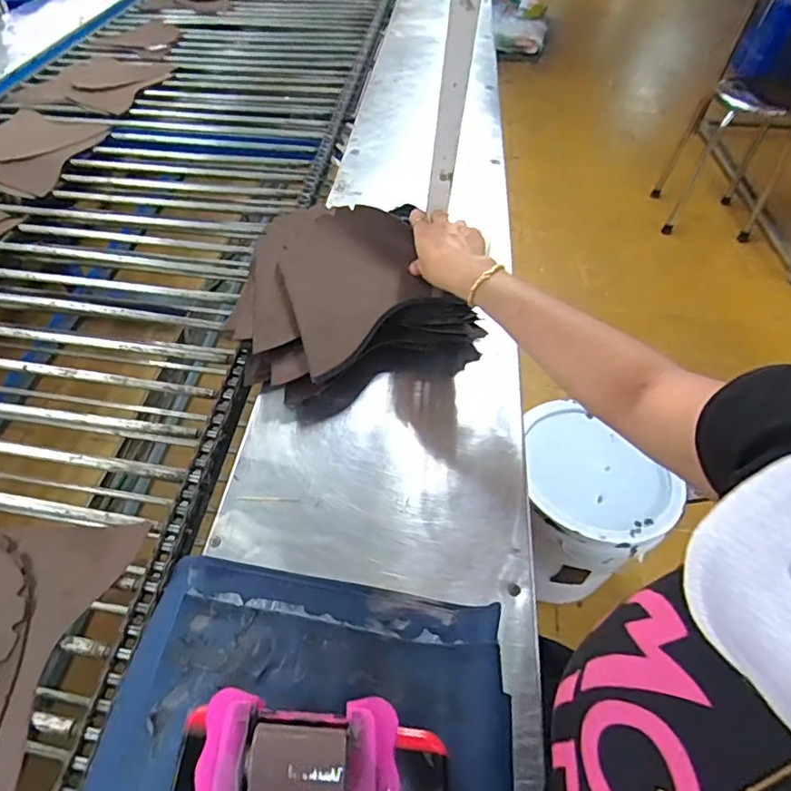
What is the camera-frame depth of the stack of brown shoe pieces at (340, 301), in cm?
67.7
